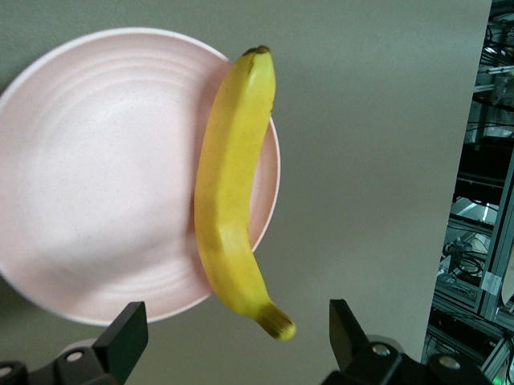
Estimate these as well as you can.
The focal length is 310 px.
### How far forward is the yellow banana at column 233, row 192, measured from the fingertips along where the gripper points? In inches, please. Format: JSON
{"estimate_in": 2.2}

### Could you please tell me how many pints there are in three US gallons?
There are 24 US pints in three US gallons.

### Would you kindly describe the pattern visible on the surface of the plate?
The plate has faint concentric rings on its surface.

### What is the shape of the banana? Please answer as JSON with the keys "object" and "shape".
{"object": "banana", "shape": "long and gently curved"}

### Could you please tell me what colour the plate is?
The plate is pale pink.

